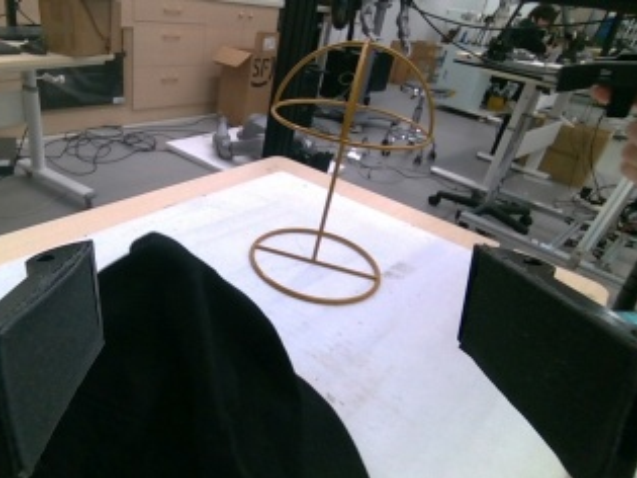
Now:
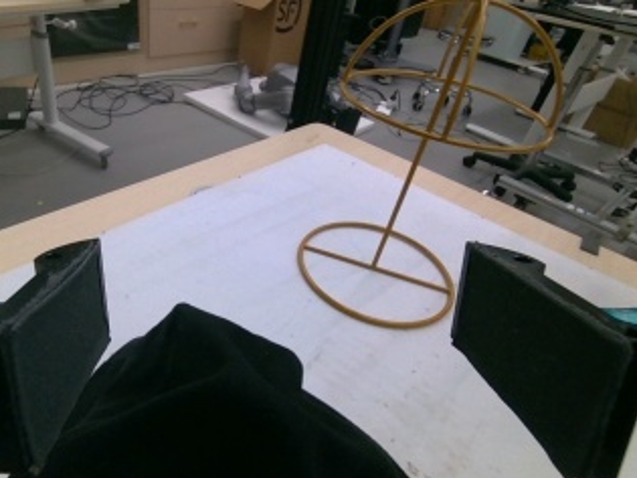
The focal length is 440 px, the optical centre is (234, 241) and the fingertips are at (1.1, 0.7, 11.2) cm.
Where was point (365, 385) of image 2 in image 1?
[297, 342]
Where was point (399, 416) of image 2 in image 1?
[324, 363]
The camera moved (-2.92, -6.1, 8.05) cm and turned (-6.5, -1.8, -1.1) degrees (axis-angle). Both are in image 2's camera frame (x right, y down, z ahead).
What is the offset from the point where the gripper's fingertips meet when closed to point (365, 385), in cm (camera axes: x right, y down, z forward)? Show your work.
In image 1: (297, 342)
Lens distortion: small
Without the rotation = (297, 342) rotated by (6.5, 1.8, 1.1) degrees = (308, 292)
Shift in y = 292 - 385 = -93 px
Pixels from centre = 292 - 241 = 51 px
Depth = (focal length × move down - pixels from centre × move ahead) / shift = (440 × (-6.1) - 51 × 8.05) / (-93) = (-2684 - 410.55) / (-93) = -3094.55 / (-93) = 33.3 cm
Right of the camera = (x - centre x) × depth / focal length = (365 - 234) × 33.3 / 440 = 9.9 cm
Down from the camera = (y - centre y) × depth / focal length = (385 - 241) × 33.3 / 440 = 10.9 cm
From the fingertips = (right, down, depth) - fingertips = (9.9, 10.9, 33.3) - (1.1, 0.7, 11.2) = (8.8, 10.2, 22.1) cm
Between the fingers? no
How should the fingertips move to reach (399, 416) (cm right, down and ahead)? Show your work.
In image 1: (324, 363)
Lens distortion: small
Without the rotation = (324, 363) rotated by (6.5, 1.8, 1.1) degrees = (334, 313)
Shift in y = 313 - 416 = -103 px
Pixels from centre = 313 - 241 = 72 px
Depth = (focal length × move down - pixels from centre × move ahead) / shift = (440 × (-6.1) - 72 × 8.05) / (-103) = (-2684 - 579.6) / (-103) = -3263.6 / (-103) = 31.7 cm
Right of the camera = (x - centre x) × depth / focal length = (399 - 234) × 31.7 / 440 = 11.9 cm
Down from the camera = (y - centre y) × depth / focal length = (416 - 241) × 31.7 / 440 = 12.6 cm
From the fingertips = (right, down, depth) - fingertips = (11.9, 12.6, 31.7) - (1.1, 0.7, 11.2) = (10.8, 11.9, 20.5) cm
Between the fingers? no
